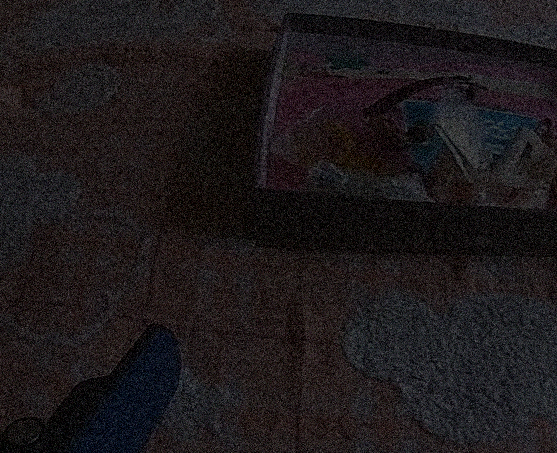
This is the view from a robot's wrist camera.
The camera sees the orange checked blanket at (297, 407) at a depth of 206 millimeters.
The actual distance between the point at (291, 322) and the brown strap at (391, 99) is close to 160 millimeters.
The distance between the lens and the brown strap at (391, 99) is 303 millimeters.
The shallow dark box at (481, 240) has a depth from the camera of 251 millimeters.
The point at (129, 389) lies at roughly 91 millimeters from the camera.
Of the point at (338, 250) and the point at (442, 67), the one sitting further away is the point at (442, 67).
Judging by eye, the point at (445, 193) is 271 millimeters from the camera.
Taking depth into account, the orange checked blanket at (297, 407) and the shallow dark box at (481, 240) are 133 millimeters apart.
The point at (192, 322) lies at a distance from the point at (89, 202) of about 104 millimeters.
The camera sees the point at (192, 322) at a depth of 232 millimeters.
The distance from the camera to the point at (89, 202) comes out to 279 millimeters.
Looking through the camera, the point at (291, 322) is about 233 millimeters away.
